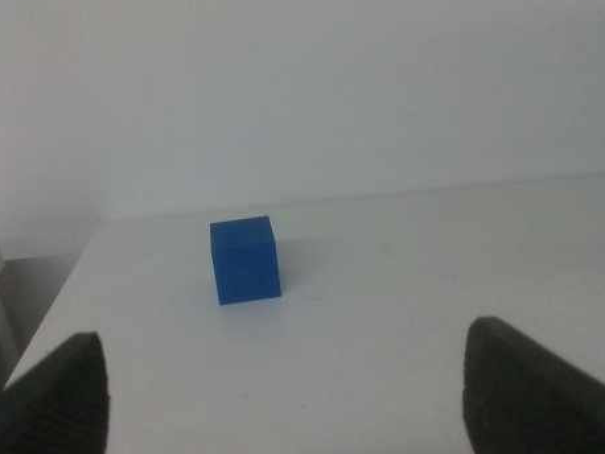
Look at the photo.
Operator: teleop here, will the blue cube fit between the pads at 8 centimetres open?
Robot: Yes
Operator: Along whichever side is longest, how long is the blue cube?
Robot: In real life, the blue cube is about 7.1 centimetres long.
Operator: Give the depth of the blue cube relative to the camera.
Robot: The camera is separated from the blue cube by 46.8 centimetres.
